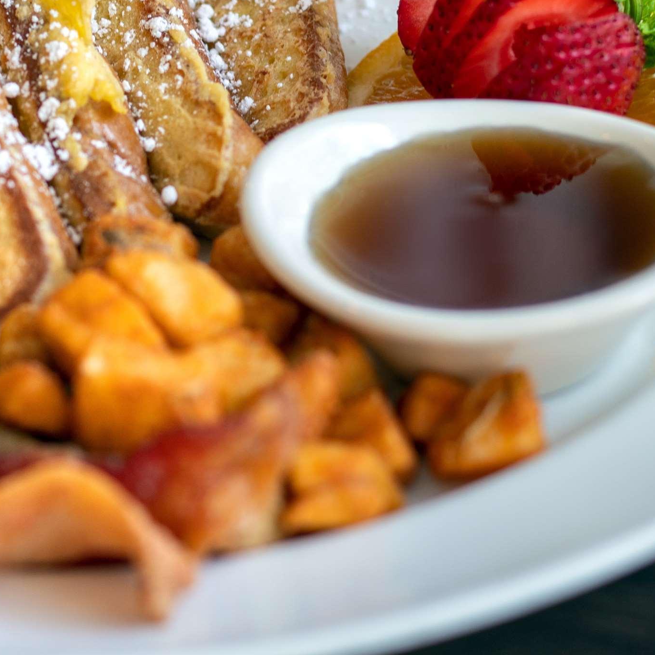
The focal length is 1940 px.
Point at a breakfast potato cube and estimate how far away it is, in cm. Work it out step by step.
Location: (137, 395)
Edge pixels: (72, 397), (217, 392)
Size in pixels = √((217 - 72)² + (397 - 392)²) = 145 px
True size ≈ 2.2 cm
Depth = focal length × true size / size in pixels = 1940 × 2.2 / 145 = 29.4 cm
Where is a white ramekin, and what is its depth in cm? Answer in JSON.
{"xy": [501, 329], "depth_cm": 30.4}
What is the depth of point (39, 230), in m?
0.355
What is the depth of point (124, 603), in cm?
28.1
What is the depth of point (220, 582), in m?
0.280
